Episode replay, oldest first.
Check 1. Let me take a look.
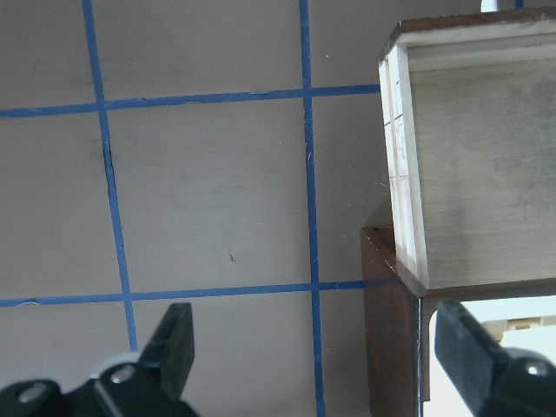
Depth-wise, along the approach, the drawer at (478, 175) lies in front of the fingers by 22.0 cm.
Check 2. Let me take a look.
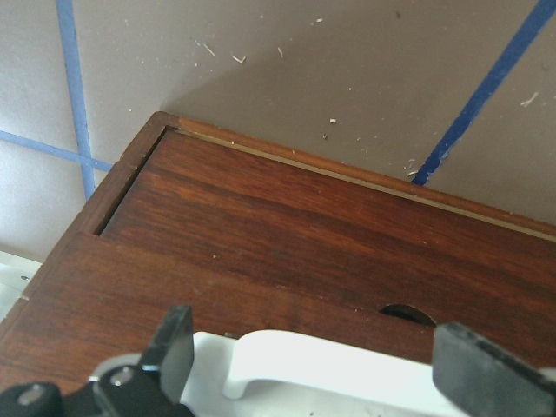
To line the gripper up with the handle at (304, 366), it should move 0.3 cm left and 2.9 cm down.
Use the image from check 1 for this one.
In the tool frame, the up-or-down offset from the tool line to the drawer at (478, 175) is 2.4 cm up.
